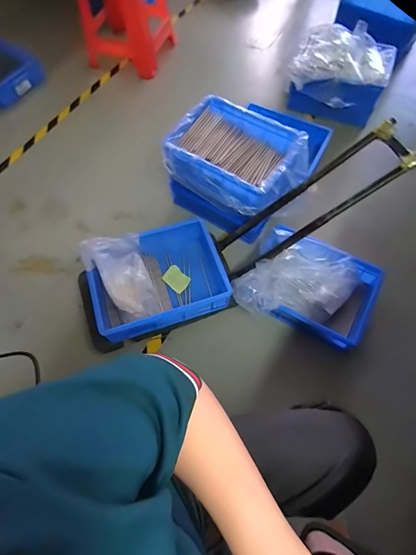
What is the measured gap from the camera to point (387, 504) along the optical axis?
28.32 inches

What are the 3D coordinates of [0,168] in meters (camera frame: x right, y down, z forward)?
(-0.914, -0.479, 1.438)

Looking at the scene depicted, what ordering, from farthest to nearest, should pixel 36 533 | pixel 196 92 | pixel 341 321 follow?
pixel 196 92
pixel 341 321
pixel 36 533

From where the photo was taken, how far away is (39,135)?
59.98 inches

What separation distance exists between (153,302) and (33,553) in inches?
35.98

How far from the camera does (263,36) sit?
2.172 metres

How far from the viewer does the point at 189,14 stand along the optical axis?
1830mm

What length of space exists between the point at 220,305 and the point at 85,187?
0.887 metres

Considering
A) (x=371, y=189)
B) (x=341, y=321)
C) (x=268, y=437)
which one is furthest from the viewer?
(x=341, y=321)

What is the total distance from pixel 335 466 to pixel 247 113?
43.24 inches

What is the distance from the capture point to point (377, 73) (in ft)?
4.151

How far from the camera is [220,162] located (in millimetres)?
1123

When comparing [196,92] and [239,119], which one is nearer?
[239,119]

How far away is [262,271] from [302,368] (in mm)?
327

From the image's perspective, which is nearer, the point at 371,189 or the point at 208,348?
the point at 371,189

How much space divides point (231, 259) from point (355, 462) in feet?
2.943

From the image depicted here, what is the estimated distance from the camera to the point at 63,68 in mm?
1665

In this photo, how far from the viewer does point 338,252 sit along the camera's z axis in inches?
42.45

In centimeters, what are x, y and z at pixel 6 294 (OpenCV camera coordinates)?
(-72.7, 6.3, 117.8)

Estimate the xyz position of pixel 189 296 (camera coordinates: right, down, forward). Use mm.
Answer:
(-62, 62, 1079)

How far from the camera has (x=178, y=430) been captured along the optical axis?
269 mm

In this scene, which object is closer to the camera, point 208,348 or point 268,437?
point 268,437

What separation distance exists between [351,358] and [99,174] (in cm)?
129.4
